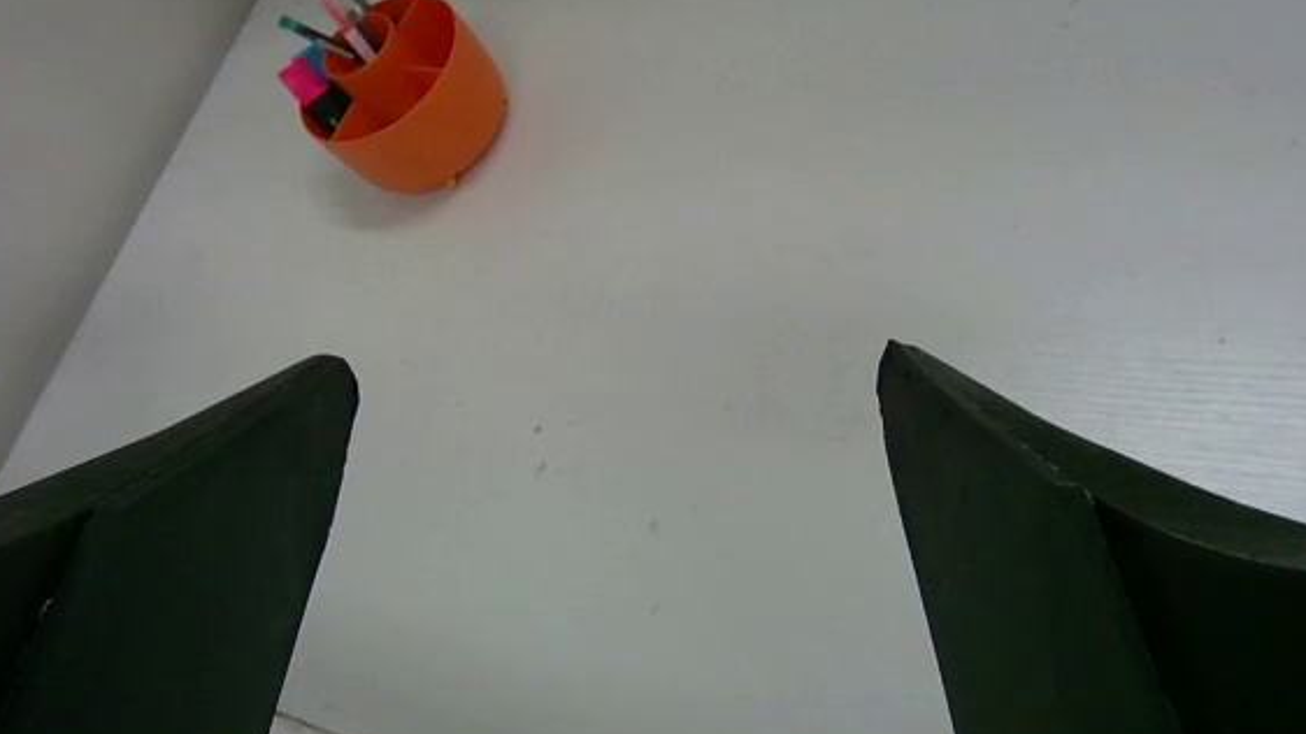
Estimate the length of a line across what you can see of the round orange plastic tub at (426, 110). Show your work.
Actual span ≈ 13.8 cm
Edges: (345, 162), (473, 34)
Span in pixels = √((473 - 345)² + (162 - 34)²) = 181 px
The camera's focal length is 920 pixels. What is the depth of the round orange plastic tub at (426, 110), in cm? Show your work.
Depth = focal length · actual span / span in pixels = 920 · 13.8 / 181 = 70.1 cm
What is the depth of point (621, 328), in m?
0.623
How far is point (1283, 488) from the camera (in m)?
0.433
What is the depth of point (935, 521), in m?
0.122
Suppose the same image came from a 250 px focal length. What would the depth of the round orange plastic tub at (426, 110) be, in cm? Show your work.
Depth = focal length · actual span / span in pixels = 250 · 13.8 / 181 = 19.1 cm
